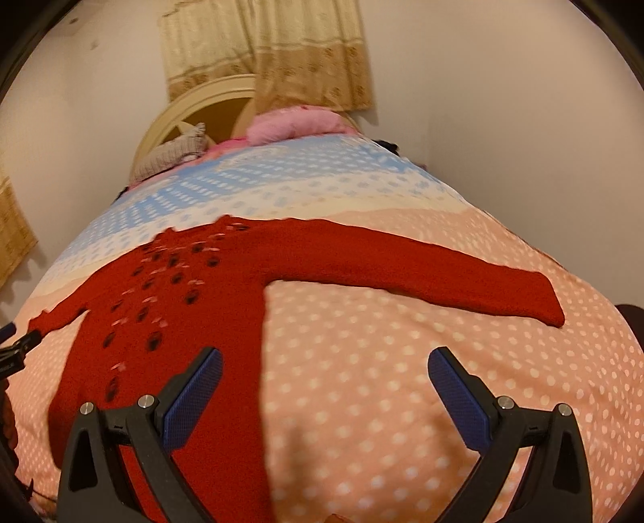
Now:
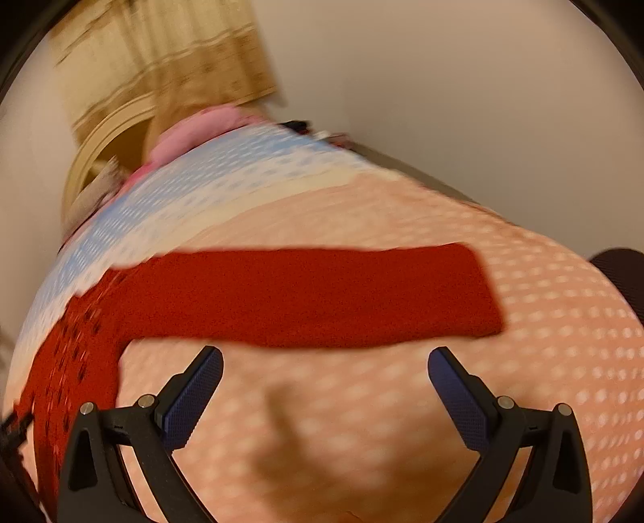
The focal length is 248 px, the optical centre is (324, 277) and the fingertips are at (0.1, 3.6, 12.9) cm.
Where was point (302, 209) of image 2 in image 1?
[431, 221]
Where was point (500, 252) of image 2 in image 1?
[559, 286]
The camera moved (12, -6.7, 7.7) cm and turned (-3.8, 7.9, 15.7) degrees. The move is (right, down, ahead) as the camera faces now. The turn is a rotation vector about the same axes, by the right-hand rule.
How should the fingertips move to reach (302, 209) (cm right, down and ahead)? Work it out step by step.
Match in image 1: (431, 221)
Lens distortion: too large to triangulate
Estimated depth ≈ 31.0 cm
Right of the camera ≈ -2.8 cm
Down from the camera ≈ -8.8 cm
Offset = (right, down, depth) − fingertips = (-2.8, -8.8, 31.0) − (0.1, 3.6, 12.9) = (-2.9, -12.4, 18.1) cm
If I closed now, would that point be between the fingertips? no
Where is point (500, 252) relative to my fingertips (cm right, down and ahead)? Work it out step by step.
Match in image 1: (559, 286)
Lens distortion: too large to triangulate
Estimated depth ≈ 19.9 cm
Right of the camera ≈ 17.5 cm
Down from the camera ≈ -2.5 cm
Offset = (right, down, depth) − fingertips = (17.5, -2.5, 19.9) − (0.1, 3.6, 12.9) = (17.4, -6.1, 7.0) cm
If I closed now, would that point be between the fingertips? no
